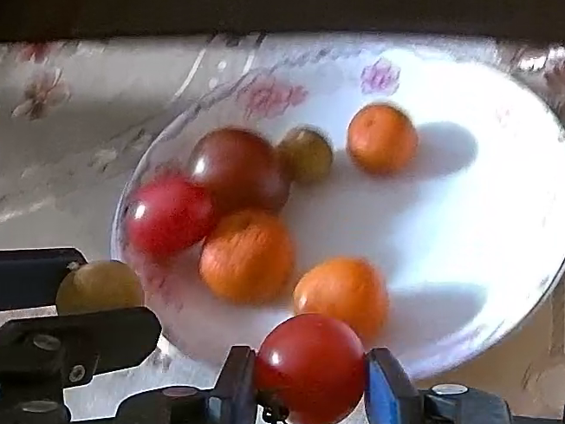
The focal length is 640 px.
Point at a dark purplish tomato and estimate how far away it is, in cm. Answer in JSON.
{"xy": [237, 165], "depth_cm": 25.1}
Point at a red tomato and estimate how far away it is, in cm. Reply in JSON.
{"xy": [309, 361], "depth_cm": 13.6}
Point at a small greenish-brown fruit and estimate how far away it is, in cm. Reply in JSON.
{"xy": [98, 286], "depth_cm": 18.2}
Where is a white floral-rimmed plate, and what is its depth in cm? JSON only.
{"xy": [469, 236], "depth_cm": 24.9}
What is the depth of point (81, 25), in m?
0.389
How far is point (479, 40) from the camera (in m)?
0.324
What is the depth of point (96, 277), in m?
0.184
